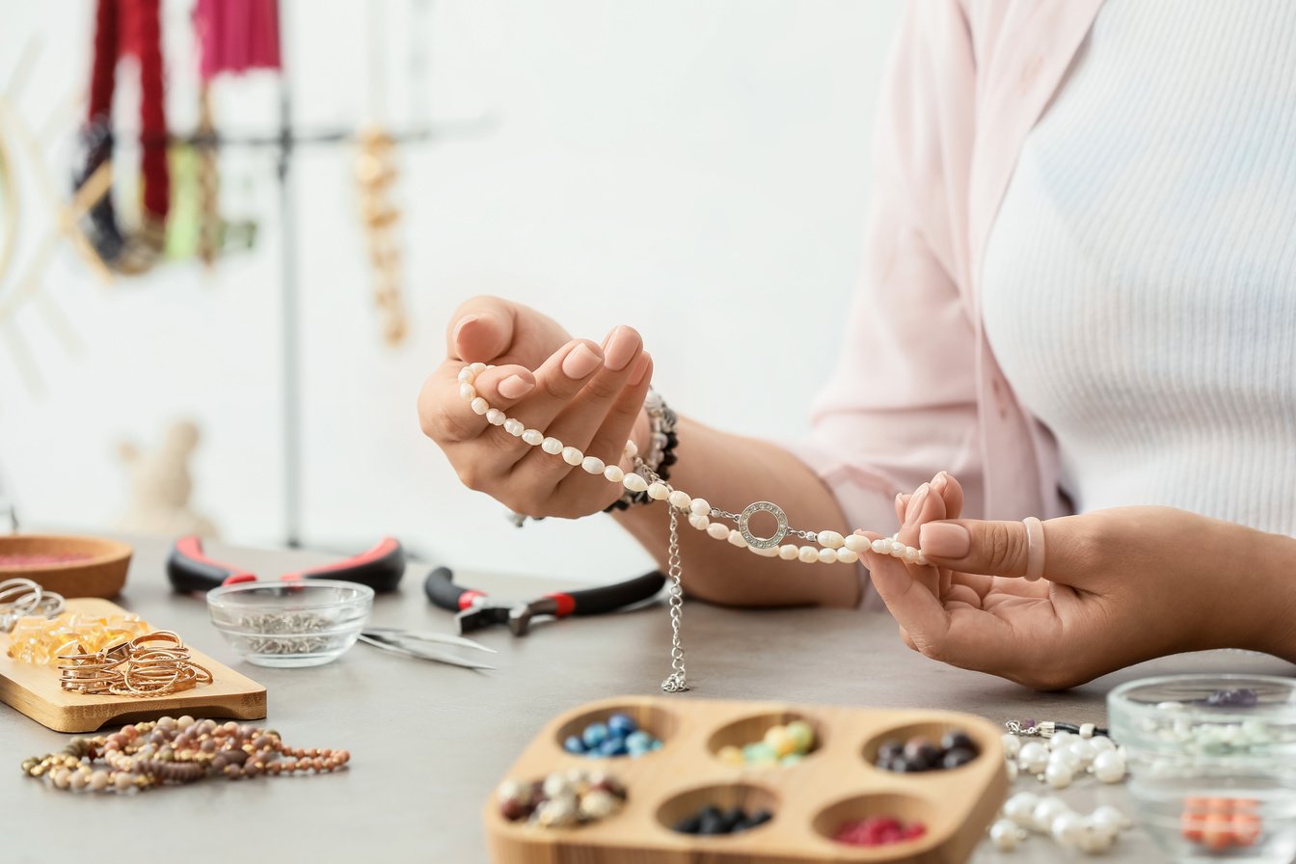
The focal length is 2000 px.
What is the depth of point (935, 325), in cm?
113.6
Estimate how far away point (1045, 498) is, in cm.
114.0
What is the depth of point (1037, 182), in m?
1.055
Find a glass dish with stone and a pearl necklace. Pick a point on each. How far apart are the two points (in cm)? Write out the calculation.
Glass dish with stone: at (290, 619), depth ≈ 88.4 cm
Pearl necklace: at (692, 510), depth ≈ 85.8 cm
Gap across the image ≈ 18.4 cm
Depth gap = 88.4 − 85.8 = 2.6 cm
Straight-line distance = √(gap across the image² + depth gap²) = √(18.4² + 2.6²) = 18.6 cm
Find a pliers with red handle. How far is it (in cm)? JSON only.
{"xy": [526, 611], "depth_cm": 96.3}
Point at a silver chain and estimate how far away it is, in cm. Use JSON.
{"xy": [674, 591], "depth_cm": 88.8}
